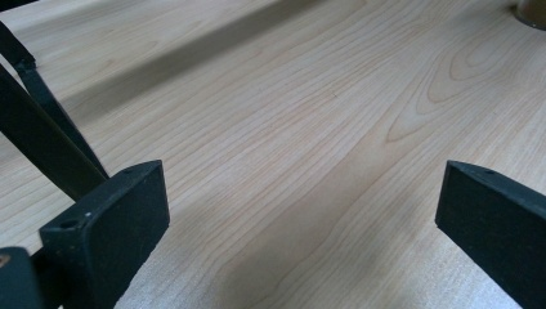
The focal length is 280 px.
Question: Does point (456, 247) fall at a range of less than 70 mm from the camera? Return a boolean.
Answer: False

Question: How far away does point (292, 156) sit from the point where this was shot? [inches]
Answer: 6.0 in

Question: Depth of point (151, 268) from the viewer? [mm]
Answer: 119 mm

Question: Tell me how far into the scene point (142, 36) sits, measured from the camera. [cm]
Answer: 26.3 cm

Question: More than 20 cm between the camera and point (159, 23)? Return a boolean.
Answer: True

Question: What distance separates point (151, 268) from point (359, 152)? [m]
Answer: 0.115 m

